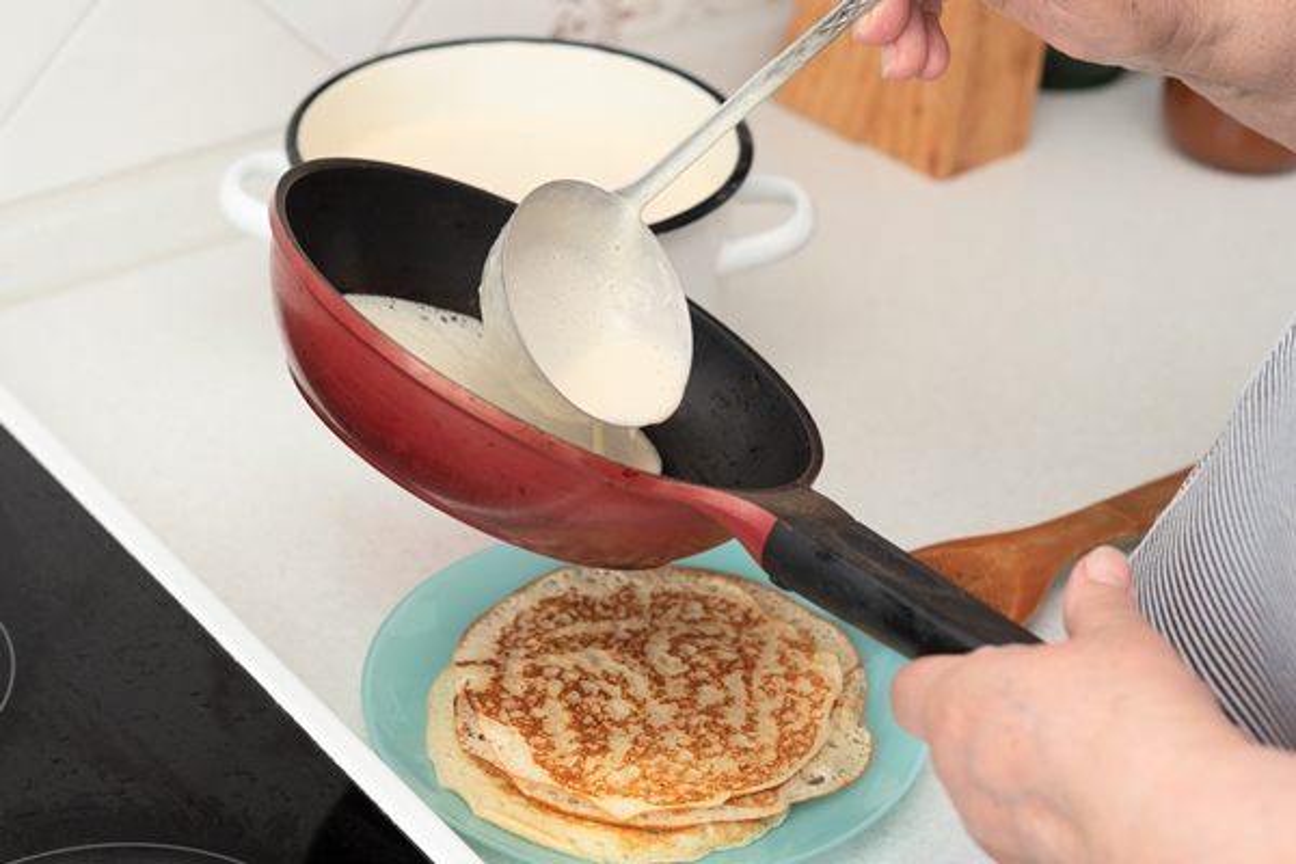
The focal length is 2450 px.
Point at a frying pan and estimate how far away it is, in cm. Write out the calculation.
Pixel: (543, 471)
Edge pixels: (277, 251), (1035, 640)
Size in the image = √((1035 − 277)² + (640 − 251)²) = 852 px
True size ≈ 33.6 cm
Distance = focal length × true size / size in the image = 2450 × 33.6 / 852 = 96.6 cm
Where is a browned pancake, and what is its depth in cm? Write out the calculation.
Pixel: (759, 804)
Edge pixels: (474, 757), (871, 757)
Size in the image = 871 − 474 = 397 px
True size ≈ 17.1 cm
Distance = focal length × true size / size in the image = 2450 × 17.1 / 397 = 105.5 cm
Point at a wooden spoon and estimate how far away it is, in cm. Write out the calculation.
Pixel: (1046, 547)
Edge pixels: (953, 582), (1186, 476)
Size in the image = √((1186 − 953)² + (582 − 476)²) = 256 px
True size ≈ 12.3 cm
Distance = focal length × true size / size in the image = 2450 × 12.3 / 256 = 117.7 cm
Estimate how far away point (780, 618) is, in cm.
113.7
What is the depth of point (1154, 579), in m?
1.03
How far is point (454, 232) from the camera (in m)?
1.11
